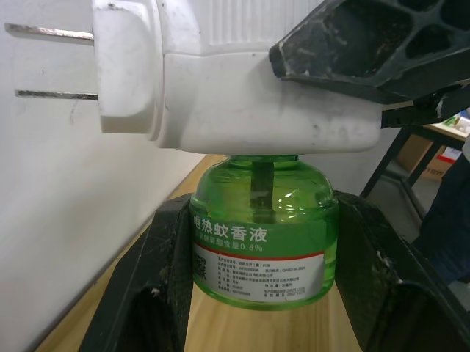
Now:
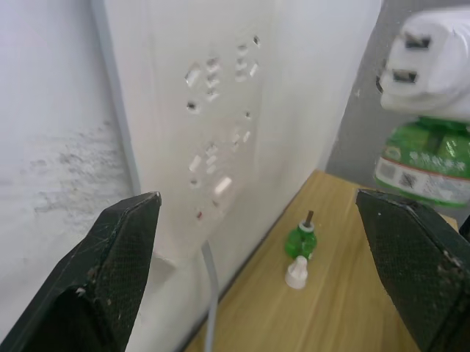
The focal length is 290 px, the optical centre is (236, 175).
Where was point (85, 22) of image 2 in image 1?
out of view
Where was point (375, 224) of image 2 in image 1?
on the gripper
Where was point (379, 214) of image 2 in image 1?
on the gripper
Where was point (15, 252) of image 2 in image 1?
out of view
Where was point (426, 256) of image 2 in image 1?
on the gripper
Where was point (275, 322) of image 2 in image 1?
out of view
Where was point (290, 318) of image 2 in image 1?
out of view
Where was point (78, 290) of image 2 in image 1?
on the gripper
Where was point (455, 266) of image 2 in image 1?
on the gripper
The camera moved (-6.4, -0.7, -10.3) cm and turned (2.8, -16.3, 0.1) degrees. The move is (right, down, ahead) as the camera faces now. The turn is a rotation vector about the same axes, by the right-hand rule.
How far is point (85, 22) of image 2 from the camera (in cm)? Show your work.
Match in image 1: out of view, so can't triangulate
Depth by eye: about 8.9 cm
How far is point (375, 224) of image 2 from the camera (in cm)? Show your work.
Match in image 1: it moves with the camera, so can't triangulate
Depth by eye: about 9.1 cm
